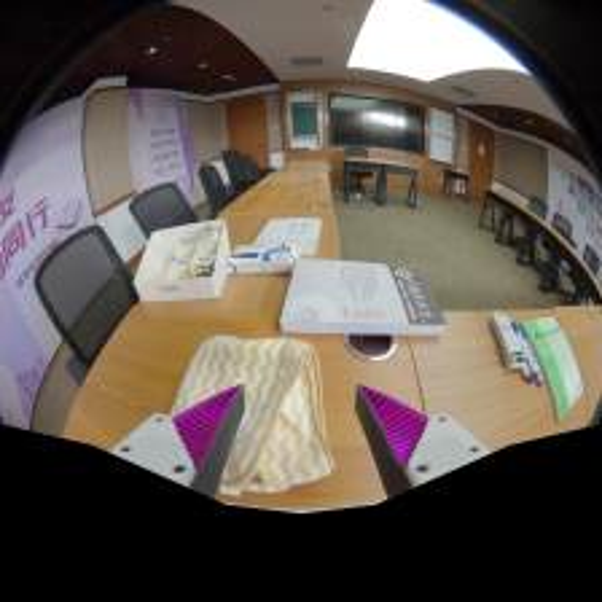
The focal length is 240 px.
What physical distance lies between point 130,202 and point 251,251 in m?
0.955

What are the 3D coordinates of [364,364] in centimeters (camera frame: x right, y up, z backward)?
(9.3, -9.4, -33.1)

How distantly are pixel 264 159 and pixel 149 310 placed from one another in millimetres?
5452

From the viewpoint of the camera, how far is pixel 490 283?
1769 mm

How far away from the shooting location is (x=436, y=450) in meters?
0.067

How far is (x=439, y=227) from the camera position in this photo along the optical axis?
2.828 metres

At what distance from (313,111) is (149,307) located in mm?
5432

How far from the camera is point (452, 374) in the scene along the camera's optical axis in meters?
0.294

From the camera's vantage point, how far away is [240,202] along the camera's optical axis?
1.069 m

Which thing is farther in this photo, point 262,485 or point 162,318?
point 162,318

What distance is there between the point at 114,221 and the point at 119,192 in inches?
14.01

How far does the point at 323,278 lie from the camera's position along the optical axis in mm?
470

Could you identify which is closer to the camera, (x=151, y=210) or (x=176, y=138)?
(x=151, y=210)

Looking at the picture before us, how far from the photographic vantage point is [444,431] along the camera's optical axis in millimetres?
79

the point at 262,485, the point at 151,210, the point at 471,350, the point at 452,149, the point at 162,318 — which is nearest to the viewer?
the point at 262,485

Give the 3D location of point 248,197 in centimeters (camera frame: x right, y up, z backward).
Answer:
(-28.0, 54.6, -114.8)

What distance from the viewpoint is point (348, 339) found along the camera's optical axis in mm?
368

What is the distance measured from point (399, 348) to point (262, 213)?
76.8 centimetres

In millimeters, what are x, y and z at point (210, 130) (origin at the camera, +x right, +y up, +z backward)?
(-2072, 3894, -4022)

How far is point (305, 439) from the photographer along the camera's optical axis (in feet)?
0.741

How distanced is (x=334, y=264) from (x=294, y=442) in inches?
14.86

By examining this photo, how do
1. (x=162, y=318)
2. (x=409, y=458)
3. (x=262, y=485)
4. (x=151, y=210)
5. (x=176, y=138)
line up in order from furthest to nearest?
(x=176, y=138)
(x=151, y=210)
(x=162, y=318)
(x=262, y=485)
(x=409, y=458)

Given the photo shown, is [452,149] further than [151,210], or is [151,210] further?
[452,149]
